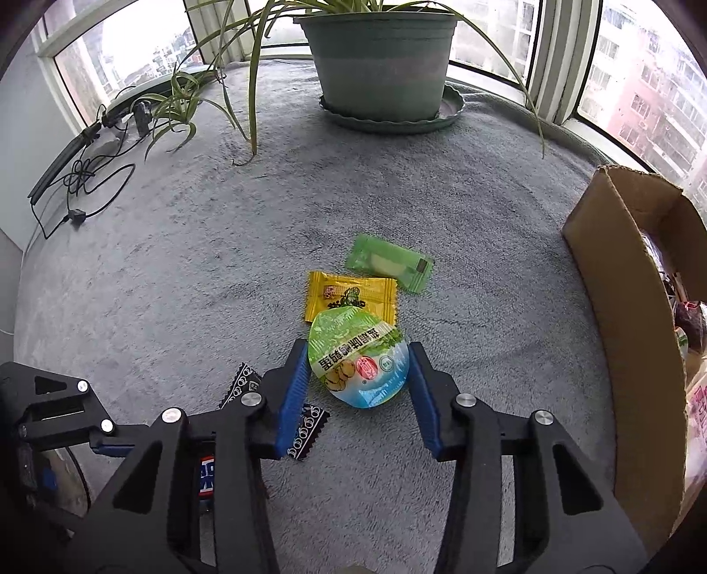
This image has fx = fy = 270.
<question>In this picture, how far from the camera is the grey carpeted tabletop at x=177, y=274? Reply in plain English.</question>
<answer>The distance between the lens and the grey carpeted tabletop at x=177, y=274 is 16.6 centimeters.</answer>
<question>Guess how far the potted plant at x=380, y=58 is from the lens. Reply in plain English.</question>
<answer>The potted plant at x=380, y=58 has a depth from the camera of 15.6 centimeters.</answer>
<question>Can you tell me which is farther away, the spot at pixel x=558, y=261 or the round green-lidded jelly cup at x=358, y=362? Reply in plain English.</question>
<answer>When the spot at pixel x=558, y=261 and the round green-lidded jelly cup at x=358, y=362 are compared by camera distance, the farther is the spot at pixel x=558, y=261.</answer>
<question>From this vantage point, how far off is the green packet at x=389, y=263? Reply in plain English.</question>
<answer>From the viewpoint of this photo, the green packet at x=389, y=263 is 14.9 centimeters away.</answer>
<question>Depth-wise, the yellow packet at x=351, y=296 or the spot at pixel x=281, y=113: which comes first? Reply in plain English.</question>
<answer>Looking at the yellow packet at x=351, y=296 and the spot at pixel x=281, y=113, the camera sits closer to the yellow packet at x=351, y=296.</answer>
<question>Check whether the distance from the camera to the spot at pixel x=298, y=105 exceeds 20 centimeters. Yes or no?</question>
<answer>Yes.</answer>
